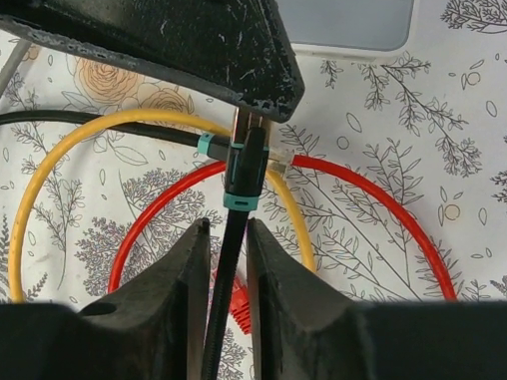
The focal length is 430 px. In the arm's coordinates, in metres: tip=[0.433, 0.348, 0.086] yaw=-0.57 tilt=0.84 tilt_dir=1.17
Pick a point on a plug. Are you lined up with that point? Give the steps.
Plug: at (247, 170)
Going straight down, the gripper lands at: (227, 226)
Error right in the image ≈ 0.010 m
Error up in the image ≈ 0.020 m
Image right, in the arm's axes = (cos(yaw), sin(yaw)) = (cos(-0.57), sin(-0.57)) = (0.842, -0.540)
Image up, in the arm's axes = (-sin(yaw), cos(yaw)) = (0.540, 0.842)
Move = error right · image right + error up · image up = 0.010 · (0.842, -0.540) + 0.020 · (0.540, 0.842) = (0.019, 0.011) m
Target = tip + move = (0.433, 0.348) + (0.019, 0.011) = (0.452, 0.359) m
Distance to move = √(0.019² + 0.011²) = 0.022 m
Lined up (within 0.02 m)? 0.022 ≥ 0.02, so no
